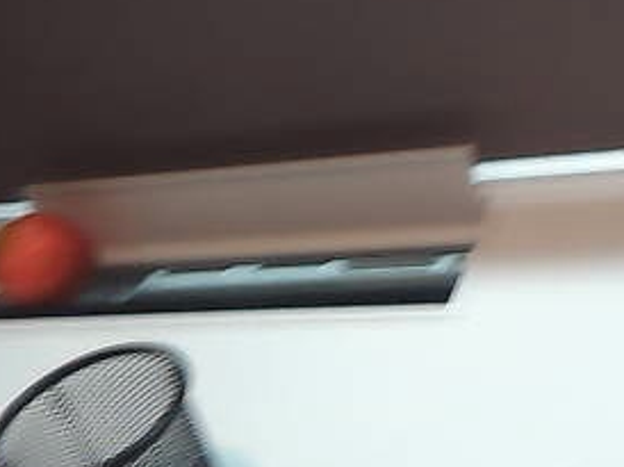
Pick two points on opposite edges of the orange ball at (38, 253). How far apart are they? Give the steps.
Physical size ≈ 6.4 cm
Edge pixels: (27, 218), (54, 300)
Size in pixels = √((54 - 27)² + (300 - 218)²) = 86 px
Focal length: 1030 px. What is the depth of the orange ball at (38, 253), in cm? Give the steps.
Distance = focal length × physical size / size in pixels = 1030 × 6.4 / 86 = 76.7 cm
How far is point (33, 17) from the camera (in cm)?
75.1
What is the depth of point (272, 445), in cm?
56.4
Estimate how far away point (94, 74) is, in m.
0.77
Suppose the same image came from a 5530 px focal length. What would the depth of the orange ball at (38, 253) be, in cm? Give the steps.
Distance = focal length × physical size / size in pixels = 5530 × 6.4 / 86 = 411.5 cm
